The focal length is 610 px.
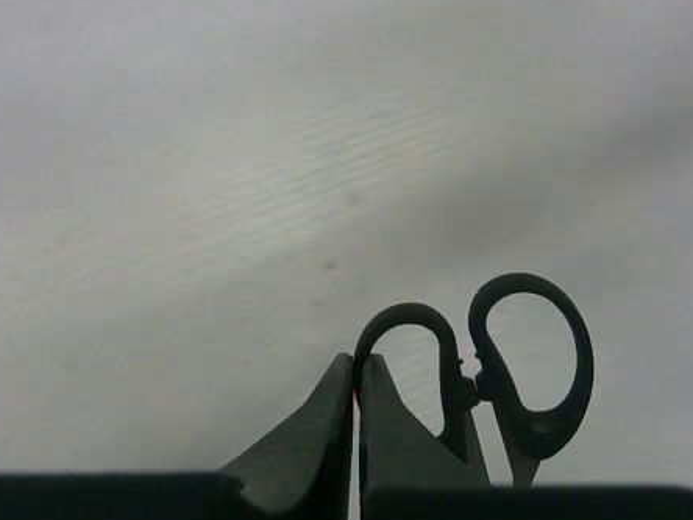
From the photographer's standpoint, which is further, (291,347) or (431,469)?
(291,347)

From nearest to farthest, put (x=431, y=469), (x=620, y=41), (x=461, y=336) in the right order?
(x=431, y=469) → (x=461, y=336) → (x=620, y=41)

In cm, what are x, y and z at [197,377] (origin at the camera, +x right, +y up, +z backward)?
(-5.5, -4.4, -22.9)

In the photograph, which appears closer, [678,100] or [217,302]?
[217,302]

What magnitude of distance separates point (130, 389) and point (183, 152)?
0.090 metres

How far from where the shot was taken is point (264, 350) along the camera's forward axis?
9.25 inches

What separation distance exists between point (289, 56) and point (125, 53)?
0.061m

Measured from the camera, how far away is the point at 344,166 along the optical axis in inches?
9.79

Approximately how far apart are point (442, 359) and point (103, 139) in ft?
0.489

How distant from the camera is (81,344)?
22.2 cm

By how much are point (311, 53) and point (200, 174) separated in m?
0.066

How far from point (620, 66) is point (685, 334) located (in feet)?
0.425

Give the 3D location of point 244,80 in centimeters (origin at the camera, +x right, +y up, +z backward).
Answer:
(-3.9, 6.9, -24.4)

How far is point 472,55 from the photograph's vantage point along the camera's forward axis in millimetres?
265

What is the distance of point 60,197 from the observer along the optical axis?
0.743 feet

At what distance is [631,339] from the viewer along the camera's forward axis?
267mm

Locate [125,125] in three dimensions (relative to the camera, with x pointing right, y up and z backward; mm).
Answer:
(-81, 49, -234)

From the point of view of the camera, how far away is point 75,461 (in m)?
0.218

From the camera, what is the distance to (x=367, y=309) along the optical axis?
0.245m

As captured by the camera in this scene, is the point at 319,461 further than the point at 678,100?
No

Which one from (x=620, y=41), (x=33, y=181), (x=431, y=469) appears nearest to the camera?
(x=431, y=469)

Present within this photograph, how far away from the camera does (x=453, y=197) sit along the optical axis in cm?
25.7

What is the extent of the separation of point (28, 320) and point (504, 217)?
18.9 cm
